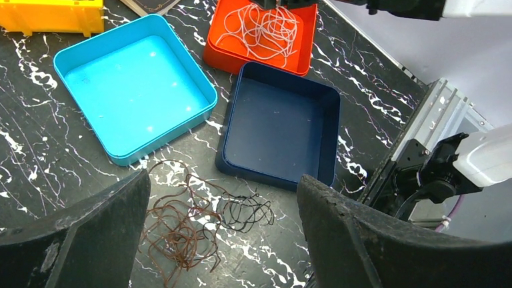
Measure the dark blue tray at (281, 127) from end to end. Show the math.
Physical size ≈ 19.4 cm
Opposite edges: (269, 185), (297, 76)
Apparent size = √((297 - 269)² + (185 - 76)²) = 113 px
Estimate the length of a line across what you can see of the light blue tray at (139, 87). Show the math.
Physical size ≈ 19.0 cm
Opposite edges: (85, 115), (187, 51)
Apparent size = √((187 - 85)² + (115 - 51)²) = 120 px
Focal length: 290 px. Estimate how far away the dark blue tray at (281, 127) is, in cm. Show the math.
Depth = focal length · physical size / apparent size = 290 · 19.4 / 113 = 49.8 cm
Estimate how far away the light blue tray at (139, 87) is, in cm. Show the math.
Depth = focal length · physical size / apparent size = 290 · 19.0 / 120 = 45.9 cm
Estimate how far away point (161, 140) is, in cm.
43.2
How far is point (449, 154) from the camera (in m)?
0.424
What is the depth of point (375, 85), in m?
0.602
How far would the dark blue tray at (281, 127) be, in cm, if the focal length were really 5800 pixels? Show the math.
Depth = focal length · physical size / apparent size = 5800 · 19.4 / 113 = 995.8 cm
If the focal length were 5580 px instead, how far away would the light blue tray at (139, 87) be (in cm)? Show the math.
Depth = focal length · physical size / apparent size = 5580 · 19.0 / 120 = 883.5 cm
